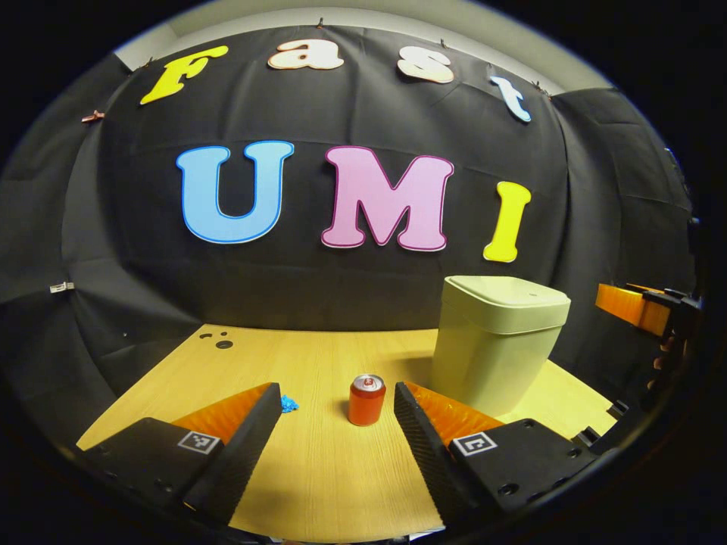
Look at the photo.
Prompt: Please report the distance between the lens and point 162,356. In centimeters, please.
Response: Roughly 56.8 centimeters.

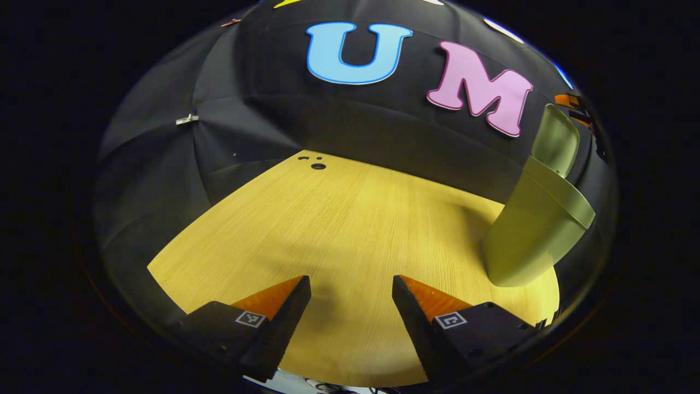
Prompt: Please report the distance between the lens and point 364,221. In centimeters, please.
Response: Roughly 39.9 centimeters.

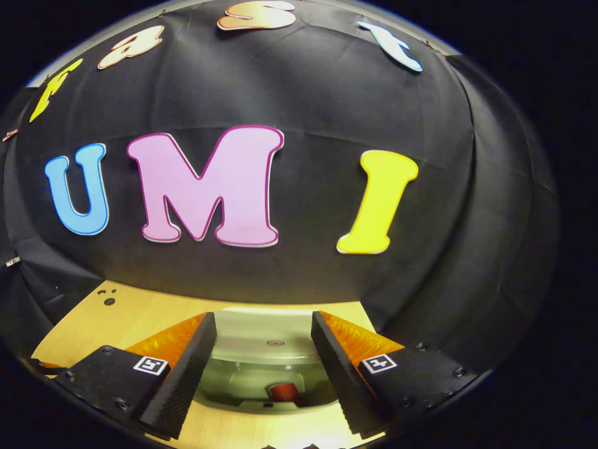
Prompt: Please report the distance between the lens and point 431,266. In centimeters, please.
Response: Roughly 56.5 centimeters.

